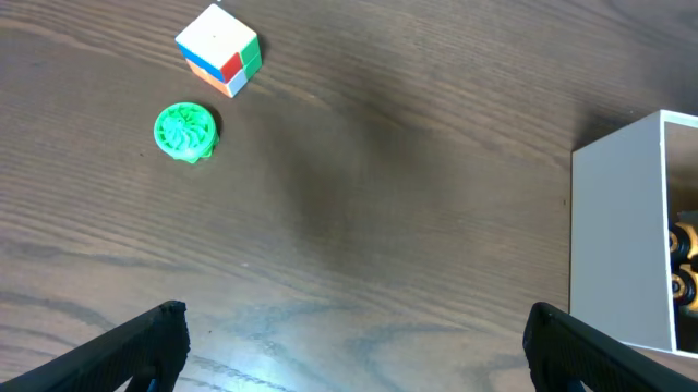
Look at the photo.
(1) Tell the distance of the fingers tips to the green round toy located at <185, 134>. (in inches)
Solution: 10.8 in
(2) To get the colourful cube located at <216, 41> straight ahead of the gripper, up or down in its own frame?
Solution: up
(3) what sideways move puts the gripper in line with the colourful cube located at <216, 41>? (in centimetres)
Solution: left by 11.7 cm
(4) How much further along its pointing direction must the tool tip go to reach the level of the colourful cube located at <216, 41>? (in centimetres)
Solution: 26.4 cm
